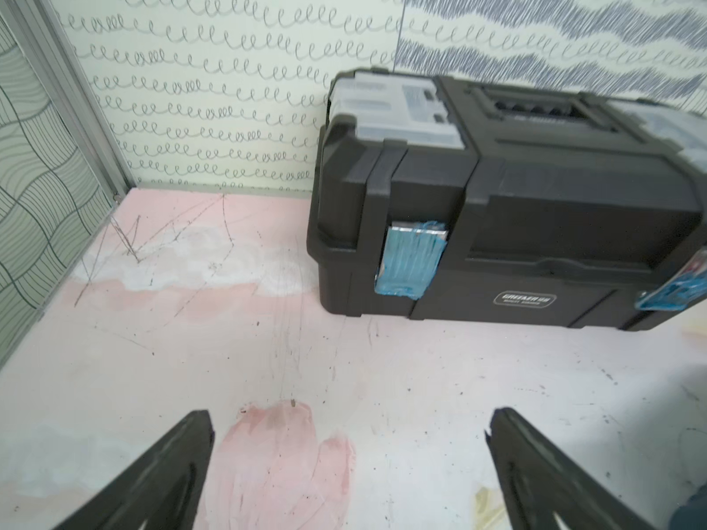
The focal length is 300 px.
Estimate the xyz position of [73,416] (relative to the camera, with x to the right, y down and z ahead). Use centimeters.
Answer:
(-22.9, 11.6, 24.4)

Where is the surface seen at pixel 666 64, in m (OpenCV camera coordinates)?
(0.400, -0.240, 0.377)

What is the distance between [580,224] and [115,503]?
0.944 ft

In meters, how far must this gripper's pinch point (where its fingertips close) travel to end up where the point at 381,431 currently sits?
0.19

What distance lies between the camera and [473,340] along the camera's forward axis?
327 mm

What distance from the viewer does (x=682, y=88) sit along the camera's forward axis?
1.306 ft

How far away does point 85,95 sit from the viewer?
36.9 cm

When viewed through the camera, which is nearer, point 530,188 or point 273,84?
point 530,188

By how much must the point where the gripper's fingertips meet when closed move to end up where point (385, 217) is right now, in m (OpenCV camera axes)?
(0.023, -0.081, 0.115)

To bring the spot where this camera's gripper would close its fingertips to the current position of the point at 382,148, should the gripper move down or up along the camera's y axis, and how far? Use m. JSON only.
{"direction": "up", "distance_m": 0.124}

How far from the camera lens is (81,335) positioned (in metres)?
0.29

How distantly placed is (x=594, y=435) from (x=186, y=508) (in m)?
0.34

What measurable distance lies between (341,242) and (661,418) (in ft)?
1.15

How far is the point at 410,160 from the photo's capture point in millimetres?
206

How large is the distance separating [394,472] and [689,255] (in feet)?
0.95

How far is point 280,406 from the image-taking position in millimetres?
265

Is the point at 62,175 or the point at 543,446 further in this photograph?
the point at 62,175

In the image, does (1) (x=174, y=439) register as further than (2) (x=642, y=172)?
No

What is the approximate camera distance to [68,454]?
22.8 centimetres

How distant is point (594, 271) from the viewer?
25.5 centimetres

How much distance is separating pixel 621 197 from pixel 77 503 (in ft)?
1.44

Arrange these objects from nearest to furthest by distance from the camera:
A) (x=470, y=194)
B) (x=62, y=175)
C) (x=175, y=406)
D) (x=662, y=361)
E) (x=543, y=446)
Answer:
(x=543, y=446)
(x=470, y=194)
(x=175, y=406)
(x=662, y=361)
(x=62, y=175)

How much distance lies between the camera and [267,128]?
16.34 inches

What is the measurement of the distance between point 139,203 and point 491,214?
44.5cm

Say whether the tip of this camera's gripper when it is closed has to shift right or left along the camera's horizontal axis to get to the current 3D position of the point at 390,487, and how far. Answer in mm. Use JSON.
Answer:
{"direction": "right", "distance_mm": 30}

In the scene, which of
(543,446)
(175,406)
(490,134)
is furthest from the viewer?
(175,406)

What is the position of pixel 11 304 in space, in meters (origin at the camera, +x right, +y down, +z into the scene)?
(-0.361, 0.039, 0.310)
